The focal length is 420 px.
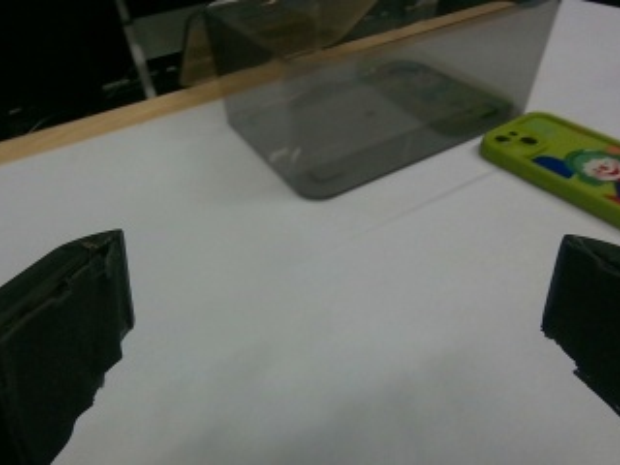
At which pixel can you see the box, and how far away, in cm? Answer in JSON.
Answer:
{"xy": [382, 95], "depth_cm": 26.8}

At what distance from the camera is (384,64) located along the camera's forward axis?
0.835 feet

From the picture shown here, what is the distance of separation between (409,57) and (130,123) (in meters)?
0.277

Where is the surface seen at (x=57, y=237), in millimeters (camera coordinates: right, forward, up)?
(-176, 286, -3)

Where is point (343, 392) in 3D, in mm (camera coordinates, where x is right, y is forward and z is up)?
(16, 194, -74)

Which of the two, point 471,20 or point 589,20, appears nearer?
point 471,20

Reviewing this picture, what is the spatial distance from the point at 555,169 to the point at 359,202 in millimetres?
135

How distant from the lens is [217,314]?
0.230 metres

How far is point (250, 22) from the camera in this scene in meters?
0.365

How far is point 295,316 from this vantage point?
0.744 feet

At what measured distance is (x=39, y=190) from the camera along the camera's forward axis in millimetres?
327

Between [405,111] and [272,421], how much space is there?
0.689 feet

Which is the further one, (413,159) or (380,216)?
(413,159)

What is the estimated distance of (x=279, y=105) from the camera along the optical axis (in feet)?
0.871

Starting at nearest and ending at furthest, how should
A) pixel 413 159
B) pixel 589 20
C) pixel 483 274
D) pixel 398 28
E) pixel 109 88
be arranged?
pixel 483 274 → pixel 413 159 → pixel 398 28 → pixel 589 20 → pixel 109 88

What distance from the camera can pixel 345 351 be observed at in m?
0.210

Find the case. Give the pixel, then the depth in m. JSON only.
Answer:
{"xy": [607, 181], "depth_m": 0.279}

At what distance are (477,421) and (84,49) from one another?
163.6 centimetres

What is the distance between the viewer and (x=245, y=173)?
12.92 inches
